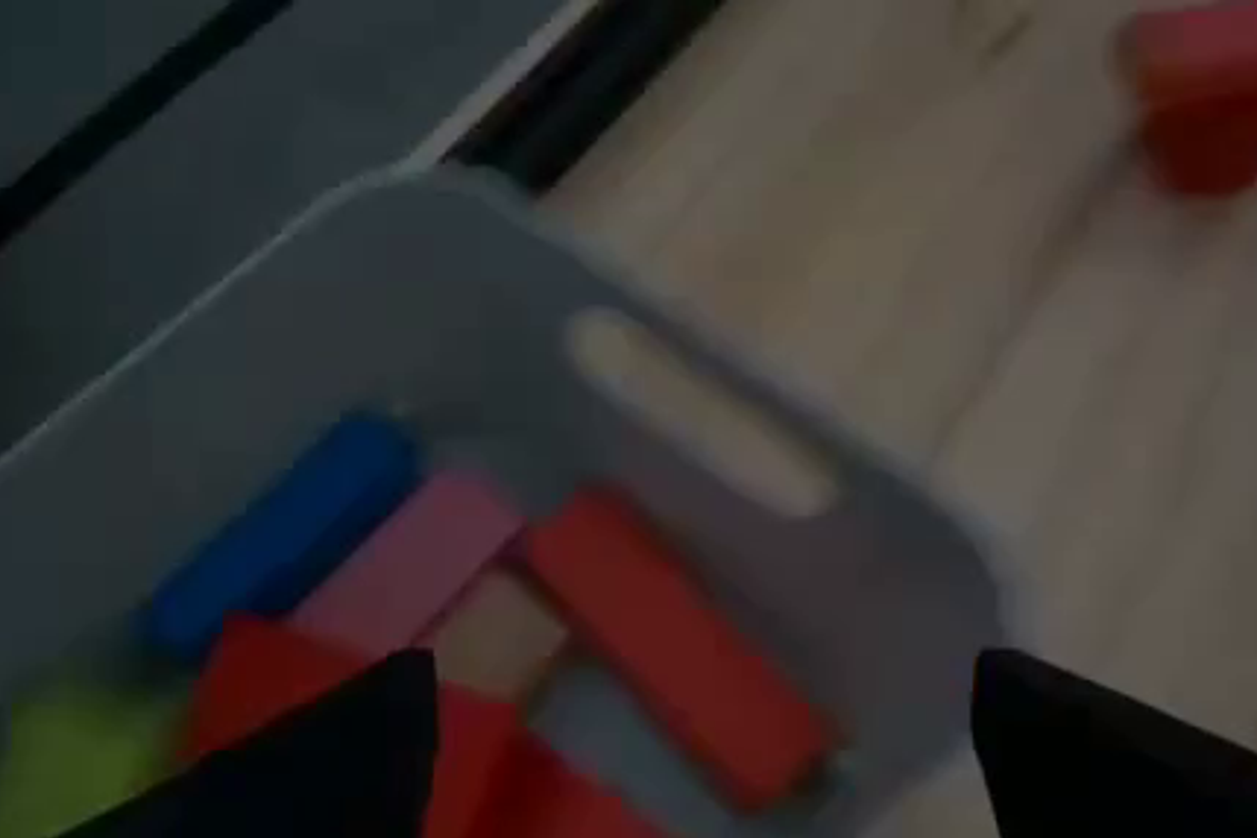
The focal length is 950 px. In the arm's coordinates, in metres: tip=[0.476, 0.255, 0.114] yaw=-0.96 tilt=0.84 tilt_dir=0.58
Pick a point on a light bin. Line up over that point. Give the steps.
Light bin: at (915, 587)
Going straight down, the gripper lands at: (673, 827)
Gap right in the picture: about 0.038 m
Gap up in the picture: about 0.032 m
Picture right, in the arm's axes = (cos(yaw), sin(yaw)) = (cos(-0.96), sin(-0.96)) = (0.574, -0.819)
Picture up, in the arm's axes = (-sin(yaw), cos(yaw)) = (0.819, 0.574)
Move = gap right * picture right + gap up * picture up = 0.038 * (0.574, -0.819) + 0.032 * (0.819, 0.574) = (0.048, -0.013) m
Goal = tip + move = (0.476, 0.255) + (0.048, -0.013) = (0.524, 0.242) m
Distance to move = sqrt(0.048^2 + (-0.013)^2) = 0.050 m
Lined up before the move (within 0.02 m)? 0.050 >= 0.02, so no
